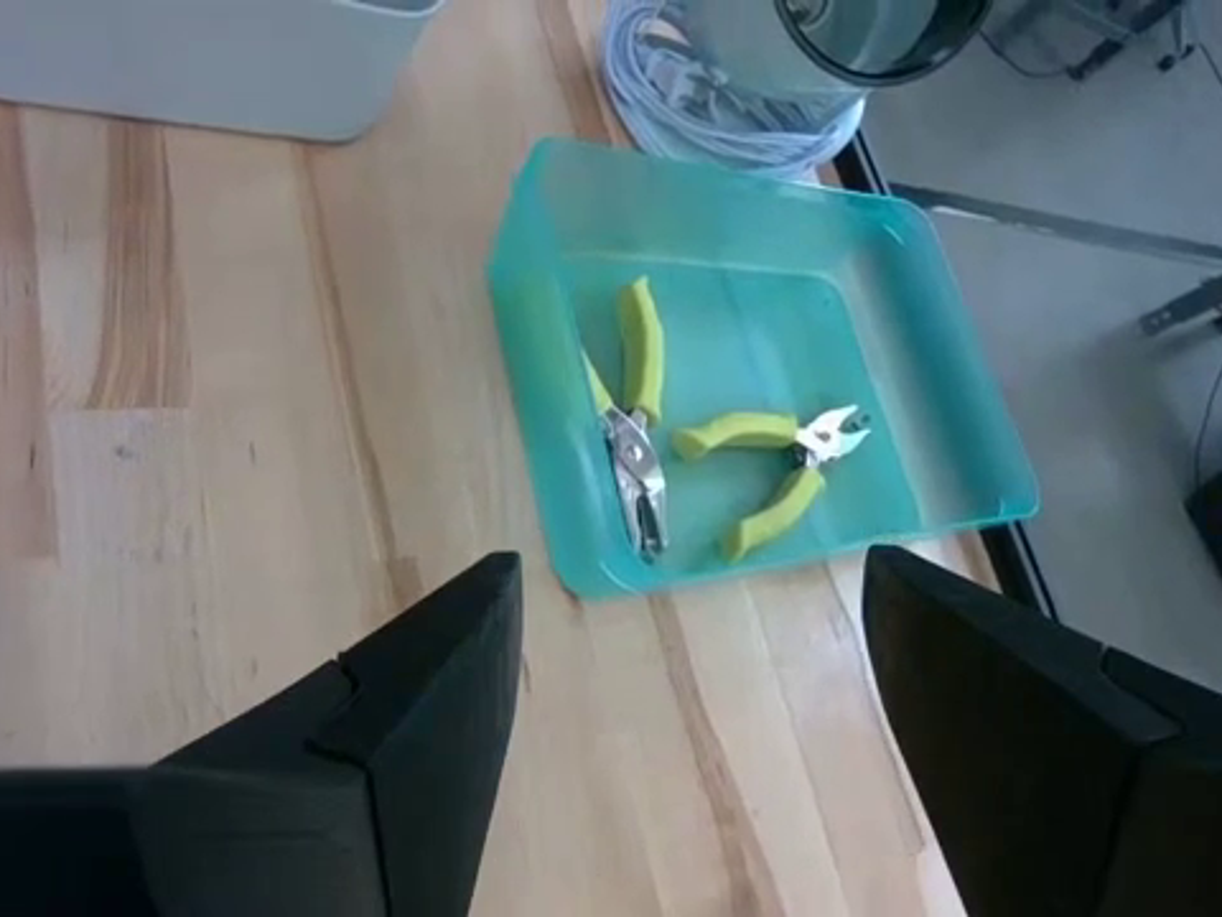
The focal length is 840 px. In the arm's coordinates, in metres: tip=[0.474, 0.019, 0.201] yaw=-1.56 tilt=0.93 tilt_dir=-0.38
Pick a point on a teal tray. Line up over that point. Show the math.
Teal tray: at (940, 459)
Where the gripper would land: (374, 769)
Offset right in the image ≈ 0.286 m
Offset up in the image ≈ 0.180 m
Image right, in the arm's axes = (cos(yaw), sin(yaw)) = (cos(-1.56), sin(-1.56)) = (0.011, -1.000)
Image up, in the arm's axes = (-sin(yaw), cos(yaw)) = (1.000, 0.011)
Move = offset right × image right + offset up × image up = 0.286 × (0.011, -1.000) + 0.180 × (1.000, 0.011) = (0.183, -0.284) m
Target = tip + move = (0.474, 0.019) + (0.183, -0.284) = (0.657, -0.265) m
Distance to move = √(0.183² + (-0.284)²) = 0.338 m
Lined up before moving (within 0.02 m)? 0.338 ≥ 0.02, so no
